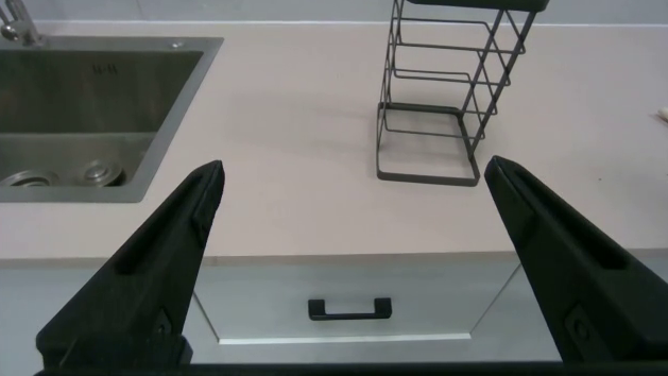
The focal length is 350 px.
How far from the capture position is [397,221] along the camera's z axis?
332 mm

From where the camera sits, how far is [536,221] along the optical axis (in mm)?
98

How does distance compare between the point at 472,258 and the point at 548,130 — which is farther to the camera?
the point at 548,130

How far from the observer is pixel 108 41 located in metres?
0.626

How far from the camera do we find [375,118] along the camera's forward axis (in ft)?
1.511

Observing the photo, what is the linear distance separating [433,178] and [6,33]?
0.735 meters

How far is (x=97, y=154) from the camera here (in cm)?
65.7

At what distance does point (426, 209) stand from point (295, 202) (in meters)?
0.131

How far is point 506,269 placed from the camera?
1.183ft

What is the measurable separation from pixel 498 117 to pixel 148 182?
44.6 centimetres

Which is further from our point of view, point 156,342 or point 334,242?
point 334,242

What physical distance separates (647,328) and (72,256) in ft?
1.219

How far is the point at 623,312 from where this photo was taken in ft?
0.222

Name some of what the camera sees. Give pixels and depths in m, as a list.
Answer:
- black handle (350,315): 0.402 m

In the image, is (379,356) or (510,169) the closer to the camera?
(510,169)

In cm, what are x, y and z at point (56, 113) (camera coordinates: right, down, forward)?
(-54.1, -14.6, 66.8)

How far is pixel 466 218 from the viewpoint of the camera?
0.337 meters

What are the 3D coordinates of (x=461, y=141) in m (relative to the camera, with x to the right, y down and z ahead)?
(0.158, -0.057, 0.427)
